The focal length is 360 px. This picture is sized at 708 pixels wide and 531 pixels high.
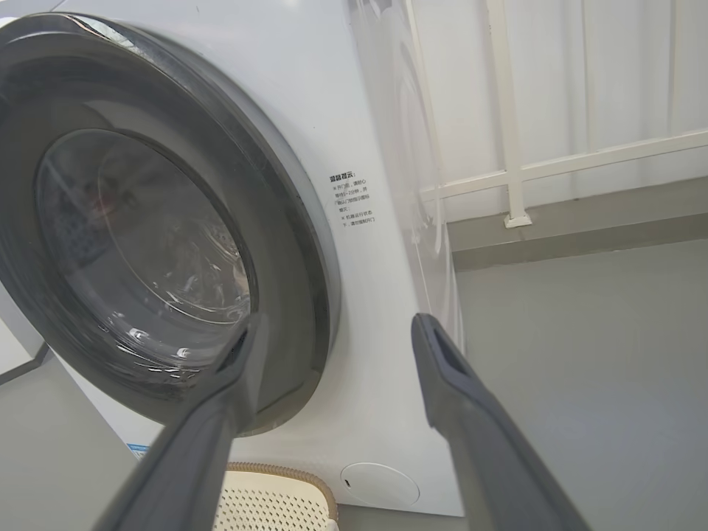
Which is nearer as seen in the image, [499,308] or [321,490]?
[321,490]

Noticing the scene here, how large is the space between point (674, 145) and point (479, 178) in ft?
1.52

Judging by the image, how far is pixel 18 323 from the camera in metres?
1.28

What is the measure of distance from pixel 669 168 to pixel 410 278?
43.95 inches

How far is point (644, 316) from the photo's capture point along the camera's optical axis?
2.467 ft

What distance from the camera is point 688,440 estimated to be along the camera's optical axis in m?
0.51

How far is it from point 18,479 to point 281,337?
3.112 ft

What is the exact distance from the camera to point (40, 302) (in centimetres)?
43.4

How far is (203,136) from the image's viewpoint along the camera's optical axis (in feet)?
0.86

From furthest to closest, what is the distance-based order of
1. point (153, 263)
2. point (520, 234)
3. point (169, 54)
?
1. point (520, 234)
2. point (153, 263)
3. point (169, 54)

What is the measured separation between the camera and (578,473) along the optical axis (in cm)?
50.9

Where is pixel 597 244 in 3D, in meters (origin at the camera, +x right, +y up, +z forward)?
(0.650, 0.056, 1.006)

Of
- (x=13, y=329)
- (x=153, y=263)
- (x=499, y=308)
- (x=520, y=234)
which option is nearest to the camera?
(x=153, y=263)

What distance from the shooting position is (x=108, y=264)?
46.3 centimetres

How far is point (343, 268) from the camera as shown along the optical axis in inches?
12.99

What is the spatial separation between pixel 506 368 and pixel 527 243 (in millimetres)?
438

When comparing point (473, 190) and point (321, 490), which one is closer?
point (321, 490)

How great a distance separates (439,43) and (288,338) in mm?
900

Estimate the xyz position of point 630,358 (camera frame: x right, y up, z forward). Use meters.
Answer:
(0.487, -0.165, 0.662)

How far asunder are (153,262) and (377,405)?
342 millimetres

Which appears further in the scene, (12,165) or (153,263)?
(153,263)

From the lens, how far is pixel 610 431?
0.55 meters

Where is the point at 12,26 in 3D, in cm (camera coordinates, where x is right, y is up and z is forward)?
(-28.6, 20.2, 26.9)
